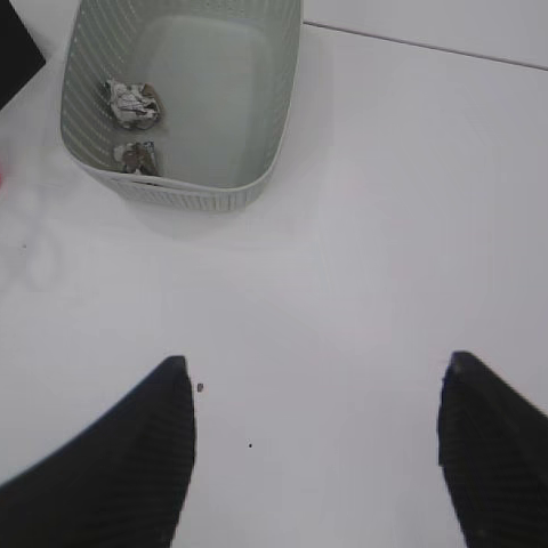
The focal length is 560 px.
sideways and vertical correction to aim the gripper at the basket @ 218,59? [centimeters] A rough figure will do.
Answer: Pointing the fingers straight at the basket @ 218,59 calls for a shift of 8 cm to the left and 2 cm up.
tcp to the basket @ 218,59 along the approach axis, how far
[centimeters] A rough figure will do.
Answer: Along where the gripper points, the separation between its tips and the basket @ 218,59 is 43 cm.
